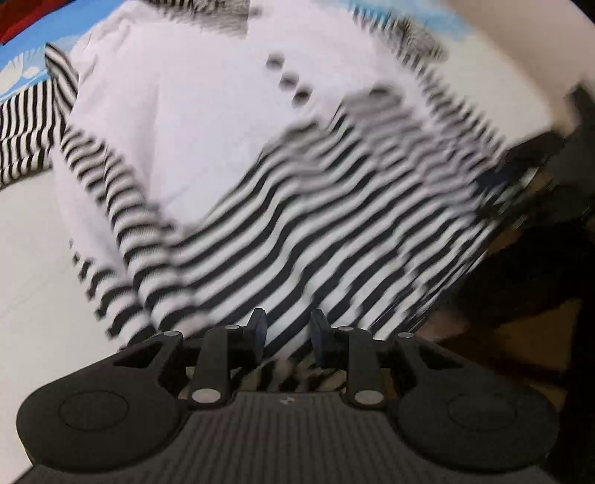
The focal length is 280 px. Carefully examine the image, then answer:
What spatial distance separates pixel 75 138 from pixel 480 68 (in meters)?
0.83

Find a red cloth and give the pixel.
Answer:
(14, 25)

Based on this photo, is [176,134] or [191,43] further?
[191,43]

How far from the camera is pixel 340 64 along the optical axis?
29.6 centimetres

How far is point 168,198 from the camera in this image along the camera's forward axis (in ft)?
0.62

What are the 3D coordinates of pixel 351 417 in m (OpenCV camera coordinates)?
(0.014, 0.038, 0.054)

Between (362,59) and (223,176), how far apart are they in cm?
28.1

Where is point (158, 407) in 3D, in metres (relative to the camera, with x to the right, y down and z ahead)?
(-0.031, 0.037, 0.052)

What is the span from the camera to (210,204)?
19.6 cm

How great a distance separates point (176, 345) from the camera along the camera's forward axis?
3.34 inches

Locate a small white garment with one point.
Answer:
[193,122]

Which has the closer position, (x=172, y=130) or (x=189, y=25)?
(x=172, y=130)

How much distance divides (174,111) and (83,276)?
173 millimetres

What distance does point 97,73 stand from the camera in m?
0.22

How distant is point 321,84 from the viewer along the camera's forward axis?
270mm

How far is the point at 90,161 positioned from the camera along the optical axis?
6.94 inches

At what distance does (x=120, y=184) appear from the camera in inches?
6.70

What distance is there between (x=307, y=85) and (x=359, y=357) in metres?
0.28

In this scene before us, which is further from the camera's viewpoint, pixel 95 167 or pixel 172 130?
pixel 172 130
